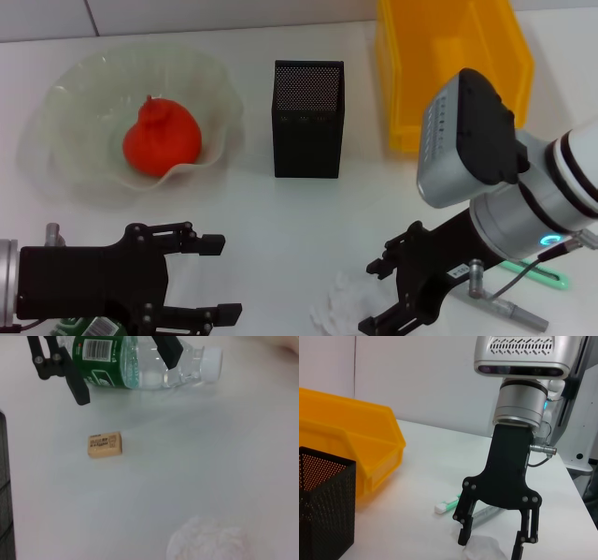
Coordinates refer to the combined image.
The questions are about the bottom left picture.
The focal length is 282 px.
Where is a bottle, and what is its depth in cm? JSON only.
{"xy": [140, 359], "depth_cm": 28.7}
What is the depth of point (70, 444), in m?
0.30
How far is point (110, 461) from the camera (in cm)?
27.9
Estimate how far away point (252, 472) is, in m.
0.25
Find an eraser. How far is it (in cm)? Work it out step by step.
Pixel: (105, 444)
Edge pixels: (88, 448), (121, 443)
Size in pixels = sqrt((121 - 88)^2 + (448 - 443)^2) = 33 px
Real size: about 3.4 cm
Distance = focal length * real size / size in pixels = 282 * 3.4 / 33 = 29.1 cm
